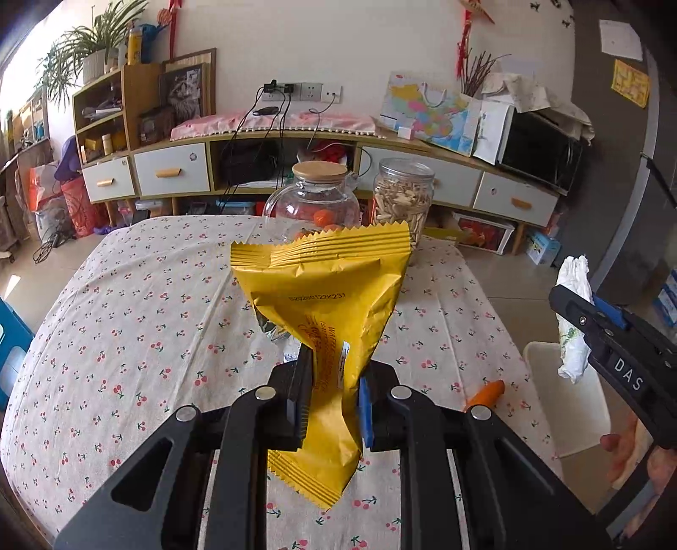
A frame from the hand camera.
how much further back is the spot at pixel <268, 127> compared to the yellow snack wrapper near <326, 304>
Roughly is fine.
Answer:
27 inches
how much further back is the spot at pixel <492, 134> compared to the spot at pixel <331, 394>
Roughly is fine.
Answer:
25 inches
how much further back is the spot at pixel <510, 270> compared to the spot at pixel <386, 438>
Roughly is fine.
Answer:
36 inches
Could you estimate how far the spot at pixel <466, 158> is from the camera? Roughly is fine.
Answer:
34 inches
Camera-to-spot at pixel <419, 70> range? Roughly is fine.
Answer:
31 inches
